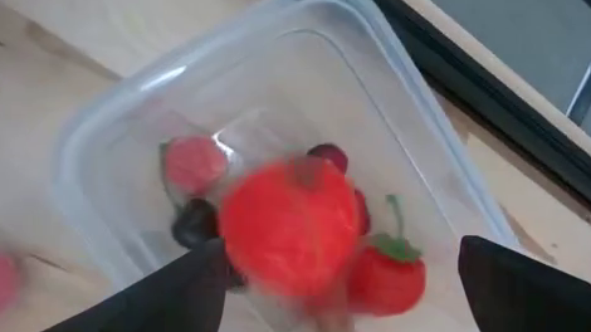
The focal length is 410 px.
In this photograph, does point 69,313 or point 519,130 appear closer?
point 69,313

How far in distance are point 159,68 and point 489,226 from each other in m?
0.137

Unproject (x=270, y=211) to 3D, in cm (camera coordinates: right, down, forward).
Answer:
(-0.9, 1.8, 15.6)

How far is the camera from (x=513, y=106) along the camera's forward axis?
0.818 ft

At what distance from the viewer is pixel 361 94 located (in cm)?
23.6

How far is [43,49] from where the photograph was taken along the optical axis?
19.4 cm

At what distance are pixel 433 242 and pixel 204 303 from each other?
0.191 metres

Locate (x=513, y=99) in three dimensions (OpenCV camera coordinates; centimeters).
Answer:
(13.5, -4.1, 24.9)

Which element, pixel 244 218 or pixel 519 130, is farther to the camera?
pixel 519 130

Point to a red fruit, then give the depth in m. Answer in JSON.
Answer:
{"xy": [289, 230], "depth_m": 0.156}

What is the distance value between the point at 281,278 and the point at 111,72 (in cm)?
13.1

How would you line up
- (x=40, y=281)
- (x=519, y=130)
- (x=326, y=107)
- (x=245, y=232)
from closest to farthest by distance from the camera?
(x=245, y=232)
(x=40, y=281)
(x=326, y=107)
(x=519, y=130)

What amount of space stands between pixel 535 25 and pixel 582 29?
0.177 m

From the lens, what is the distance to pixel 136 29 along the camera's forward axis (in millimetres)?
205

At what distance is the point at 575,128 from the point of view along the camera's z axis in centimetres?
27.1

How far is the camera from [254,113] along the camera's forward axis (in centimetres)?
21.9

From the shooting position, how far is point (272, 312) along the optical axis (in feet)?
0.710

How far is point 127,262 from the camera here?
121mm
